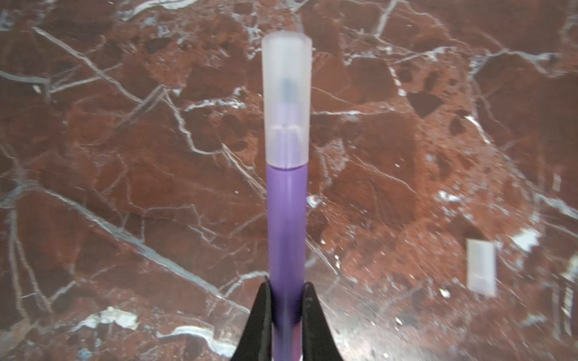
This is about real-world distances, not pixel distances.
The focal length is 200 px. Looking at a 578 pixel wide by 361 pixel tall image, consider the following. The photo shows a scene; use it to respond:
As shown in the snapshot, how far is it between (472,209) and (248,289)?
0.634 feet

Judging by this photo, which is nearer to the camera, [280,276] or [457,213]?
[280,276]

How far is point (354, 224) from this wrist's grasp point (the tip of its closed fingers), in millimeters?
92

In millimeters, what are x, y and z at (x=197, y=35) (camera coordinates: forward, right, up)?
(194, -86, 129)

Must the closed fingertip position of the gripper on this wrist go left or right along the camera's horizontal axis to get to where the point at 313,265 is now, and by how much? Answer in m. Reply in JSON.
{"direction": "right", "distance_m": 0.021}

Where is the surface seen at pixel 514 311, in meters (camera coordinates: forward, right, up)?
(0.156, 0.175, -0.096)

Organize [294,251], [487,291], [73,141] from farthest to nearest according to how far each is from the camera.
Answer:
[73,141], [487,291], [294,251]

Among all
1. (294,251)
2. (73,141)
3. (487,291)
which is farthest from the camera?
(73,141)

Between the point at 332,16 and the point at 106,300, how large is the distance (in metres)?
0.307

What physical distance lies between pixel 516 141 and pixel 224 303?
275 mm

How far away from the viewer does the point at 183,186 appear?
0.578 feet

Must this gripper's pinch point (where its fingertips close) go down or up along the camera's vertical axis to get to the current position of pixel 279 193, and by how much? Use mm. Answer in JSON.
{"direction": "up", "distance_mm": 46}

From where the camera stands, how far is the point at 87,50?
19.6cm

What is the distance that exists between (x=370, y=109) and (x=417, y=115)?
0.133ft

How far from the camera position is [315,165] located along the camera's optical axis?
0.174 m

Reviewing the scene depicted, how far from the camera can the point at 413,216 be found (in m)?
0.167

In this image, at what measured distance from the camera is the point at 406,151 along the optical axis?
173 mm

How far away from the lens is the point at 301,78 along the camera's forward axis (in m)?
0.061

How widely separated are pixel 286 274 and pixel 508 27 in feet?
0.920

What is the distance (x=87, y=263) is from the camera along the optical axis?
0.565ft

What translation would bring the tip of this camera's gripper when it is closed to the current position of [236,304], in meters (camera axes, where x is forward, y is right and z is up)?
(0.068, -0.041, -0.044)

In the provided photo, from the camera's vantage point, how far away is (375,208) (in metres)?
0.169

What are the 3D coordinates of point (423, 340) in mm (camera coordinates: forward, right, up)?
(156, 105, -116)

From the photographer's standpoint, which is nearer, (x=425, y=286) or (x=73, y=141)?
(x=425, y=286)

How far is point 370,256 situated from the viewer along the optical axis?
0.164 m

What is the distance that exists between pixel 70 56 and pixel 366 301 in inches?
13.50
